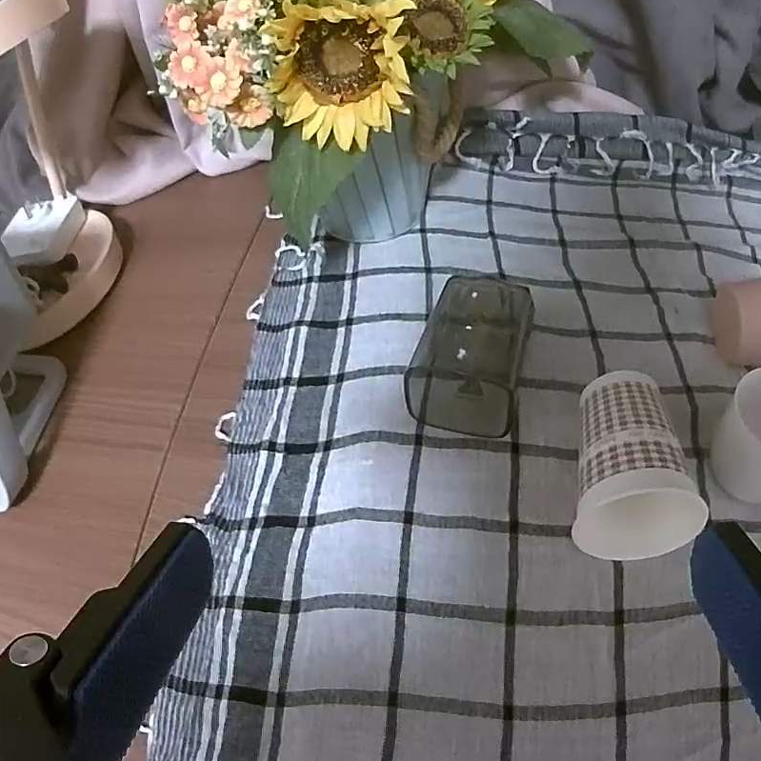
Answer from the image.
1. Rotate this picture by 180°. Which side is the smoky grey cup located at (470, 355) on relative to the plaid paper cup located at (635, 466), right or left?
right
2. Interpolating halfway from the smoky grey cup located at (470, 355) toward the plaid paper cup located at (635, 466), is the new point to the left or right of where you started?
right
